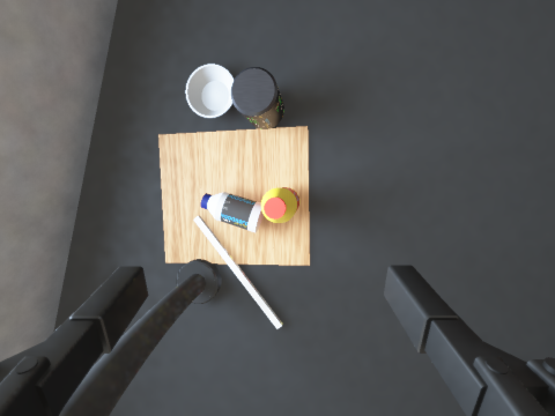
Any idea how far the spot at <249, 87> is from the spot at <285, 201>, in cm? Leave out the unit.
19
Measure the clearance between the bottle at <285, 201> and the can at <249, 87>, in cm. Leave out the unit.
12
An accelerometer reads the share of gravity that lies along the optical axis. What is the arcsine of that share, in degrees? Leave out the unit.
81
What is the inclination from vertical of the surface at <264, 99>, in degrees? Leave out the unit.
89
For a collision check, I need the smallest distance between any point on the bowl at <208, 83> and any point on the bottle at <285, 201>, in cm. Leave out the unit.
17
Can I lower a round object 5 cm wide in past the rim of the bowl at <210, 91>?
Yes.
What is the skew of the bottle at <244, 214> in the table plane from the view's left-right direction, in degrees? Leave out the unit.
17
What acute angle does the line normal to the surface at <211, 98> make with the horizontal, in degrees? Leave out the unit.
90
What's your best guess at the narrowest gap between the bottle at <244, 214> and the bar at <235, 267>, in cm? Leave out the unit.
3
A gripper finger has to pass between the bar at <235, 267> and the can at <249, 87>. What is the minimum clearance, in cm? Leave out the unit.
21
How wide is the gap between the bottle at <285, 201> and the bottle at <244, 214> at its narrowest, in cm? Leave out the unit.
1
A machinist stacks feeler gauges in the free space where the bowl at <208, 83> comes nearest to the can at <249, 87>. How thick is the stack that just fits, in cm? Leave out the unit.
2
